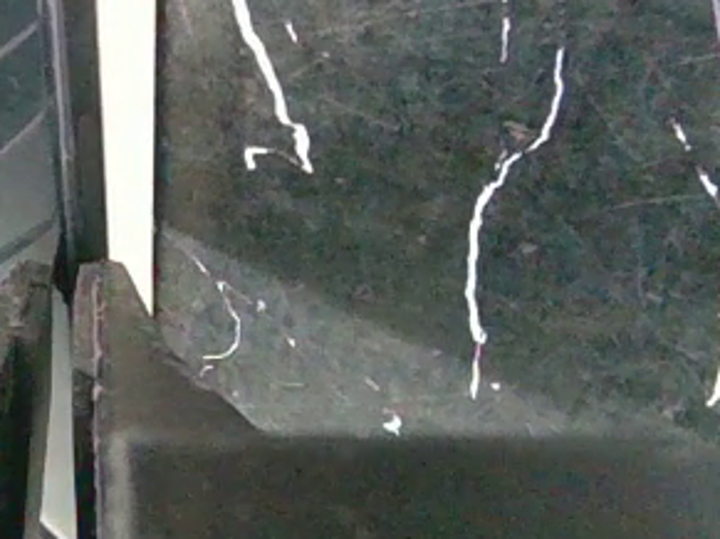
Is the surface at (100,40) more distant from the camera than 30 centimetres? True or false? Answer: False.
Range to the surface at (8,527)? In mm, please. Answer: 108 millimetres.
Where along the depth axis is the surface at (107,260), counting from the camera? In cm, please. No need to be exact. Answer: 15 centimetres.
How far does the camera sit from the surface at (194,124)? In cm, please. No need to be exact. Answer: 15 centimetres.
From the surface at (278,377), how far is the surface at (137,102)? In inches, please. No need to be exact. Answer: 2 inches.
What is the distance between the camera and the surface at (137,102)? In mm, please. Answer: 141 millimetres.
